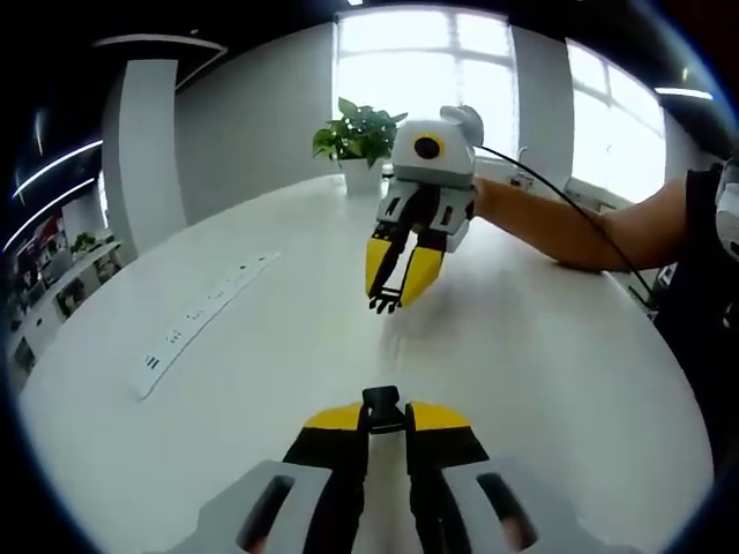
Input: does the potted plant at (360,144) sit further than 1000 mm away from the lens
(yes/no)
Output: No
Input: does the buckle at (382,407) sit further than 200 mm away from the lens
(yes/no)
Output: No
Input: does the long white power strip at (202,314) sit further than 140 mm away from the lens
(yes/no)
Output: Yes
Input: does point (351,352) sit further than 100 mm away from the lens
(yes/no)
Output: Yes
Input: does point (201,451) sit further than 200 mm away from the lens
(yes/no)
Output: No
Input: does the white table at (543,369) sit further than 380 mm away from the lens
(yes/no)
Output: No
